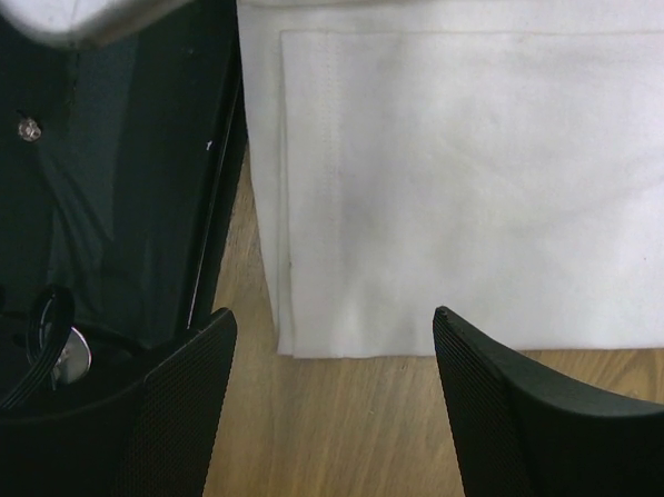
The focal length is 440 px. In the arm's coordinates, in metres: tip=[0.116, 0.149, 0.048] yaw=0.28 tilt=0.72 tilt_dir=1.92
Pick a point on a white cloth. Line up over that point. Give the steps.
White cloth: at (574, 12)
Going straight down, the gripper lands at: (340, 291)
Gap right in the image ≈ 0.090 m
Gap up in the image ≈ 0.108 m
Image right, in the arm's axes = (cos(yaw), sin(yaw)) = (cos(0.28), sin(0.28)) = (0.961, 0.276)
Image up, in the arm's axes = (-sin(yaw), cos(yaw)) = (-0.276, 0.961)
Move = gap right × image right + gap up × image up = 0.090 × (0.961, 0.276) + 0.108 × (-0.276, 0.961) = (0.057, 0.129) m
New position = tip + move = (0.116, 0.149) + (0.057, 0.129) = (0.173, 0.278) m
Distance to move = √(0.057² + 0.129²) = 0.141 m
Lined up before the move (within 0.02 m)? 0.141 ≥ 0.02, so no
